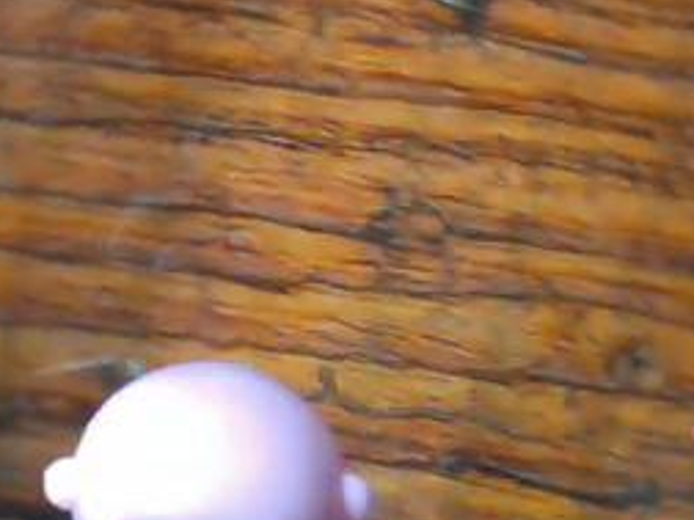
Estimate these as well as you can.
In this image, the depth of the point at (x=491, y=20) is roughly 412 mm.
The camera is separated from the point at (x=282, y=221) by 410 mm.
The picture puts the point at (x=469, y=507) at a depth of 425 mm.
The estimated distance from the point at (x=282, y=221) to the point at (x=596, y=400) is 121 mm.
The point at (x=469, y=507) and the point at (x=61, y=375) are 143 mm apart.
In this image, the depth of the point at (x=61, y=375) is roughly 406 mm.
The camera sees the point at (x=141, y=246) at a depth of 405 mm.
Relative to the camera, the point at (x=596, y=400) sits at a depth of 427 mm.
